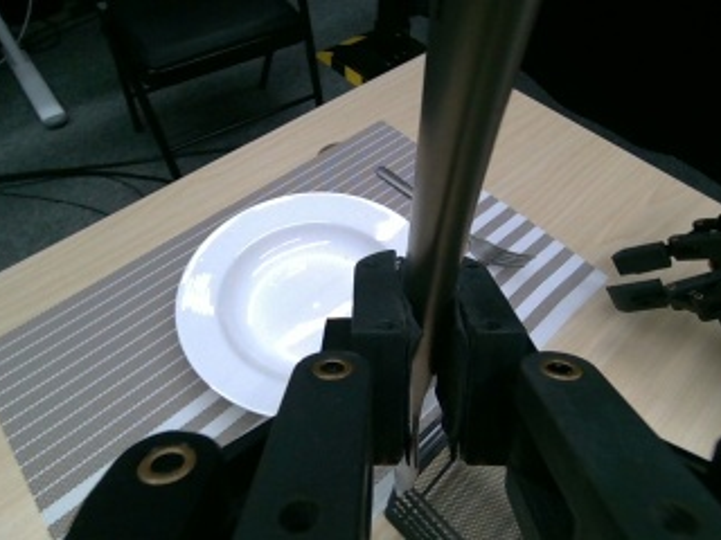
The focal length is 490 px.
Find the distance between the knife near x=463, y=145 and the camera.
about 6.2 cm

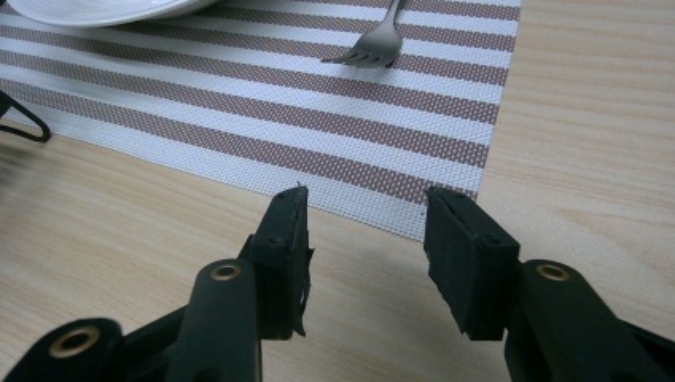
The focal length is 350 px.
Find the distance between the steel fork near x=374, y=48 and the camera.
about 17.6 cm

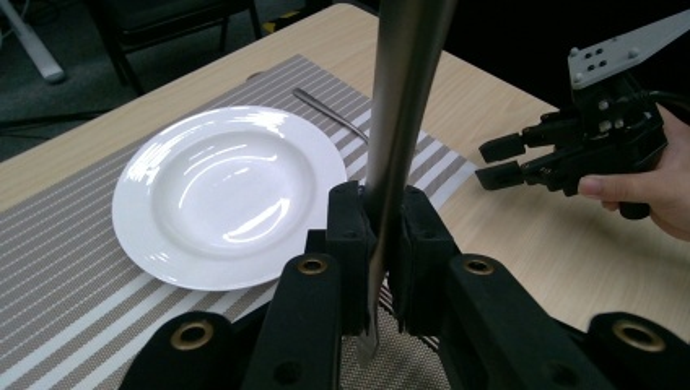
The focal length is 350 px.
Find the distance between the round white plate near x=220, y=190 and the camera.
about 35.4 cm

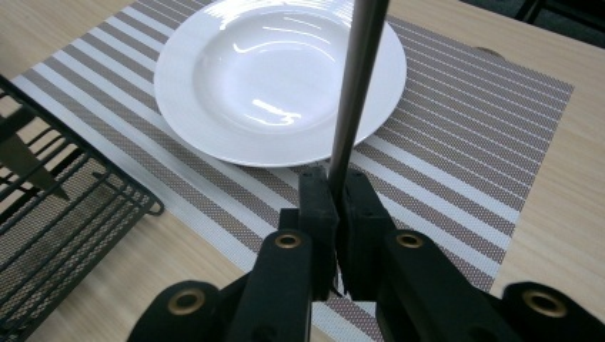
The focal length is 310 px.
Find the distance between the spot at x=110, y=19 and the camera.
about 35.3 cm

